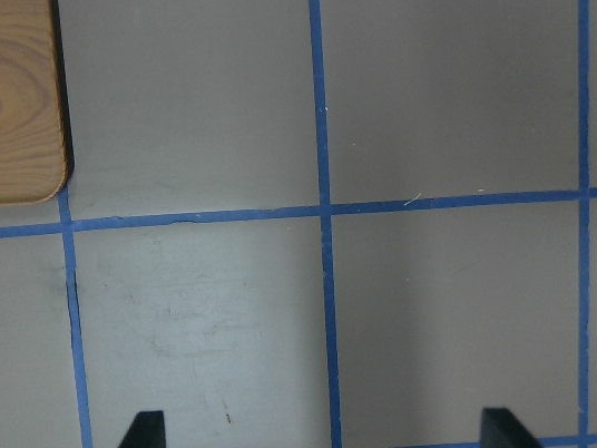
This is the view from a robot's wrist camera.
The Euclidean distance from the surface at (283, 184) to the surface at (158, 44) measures 169 millimetres.
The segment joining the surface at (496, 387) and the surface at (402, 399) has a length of 91 millimetres.
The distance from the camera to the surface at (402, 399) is 498 millimetres.
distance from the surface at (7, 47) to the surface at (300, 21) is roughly 265 millimetres
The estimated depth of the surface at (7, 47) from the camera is 457 millimetres.
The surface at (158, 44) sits 464 millimetres from the camera.
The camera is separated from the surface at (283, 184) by 478 millimetres.
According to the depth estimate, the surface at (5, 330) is 478 millimetres from the camera.
